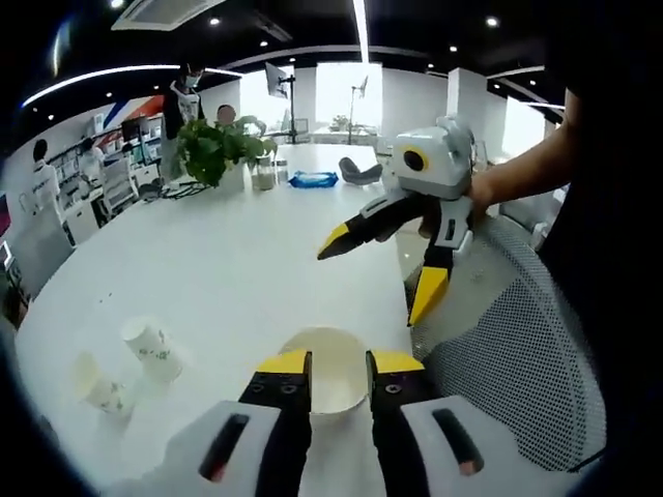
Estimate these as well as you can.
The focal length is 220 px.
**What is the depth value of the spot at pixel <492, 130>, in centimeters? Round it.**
Around 345 cm

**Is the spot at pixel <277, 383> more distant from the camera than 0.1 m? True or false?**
False

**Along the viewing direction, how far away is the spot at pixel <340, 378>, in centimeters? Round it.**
Around 14 cm

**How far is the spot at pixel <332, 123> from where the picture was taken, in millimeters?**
Around 3864 mm

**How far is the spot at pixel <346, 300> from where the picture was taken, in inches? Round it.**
Around 13 in

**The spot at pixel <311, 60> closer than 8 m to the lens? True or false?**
True

